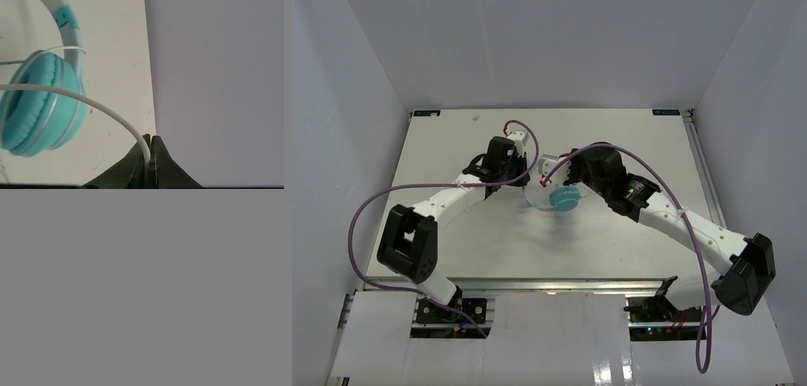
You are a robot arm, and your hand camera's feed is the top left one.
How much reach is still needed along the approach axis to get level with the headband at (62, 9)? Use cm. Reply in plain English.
Along where the gripper points, the separation between its tips and the headband at (62, 9) is 13.9cm.
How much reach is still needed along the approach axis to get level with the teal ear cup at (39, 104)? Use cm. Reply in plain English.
Along where the gripper points, the separation between its tips and the teal ear cup at (39, 104) is 4.0cm.
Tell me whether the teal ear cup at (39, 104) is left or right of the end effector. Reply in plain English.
In this image, the teal ear cup at (39, 104) sits on the gripper's left.
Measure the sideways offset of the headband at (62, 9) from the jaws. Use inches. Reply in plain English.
Measured left/right from the fingertips, the headband at (62, 9) sits 3.4in to the left.
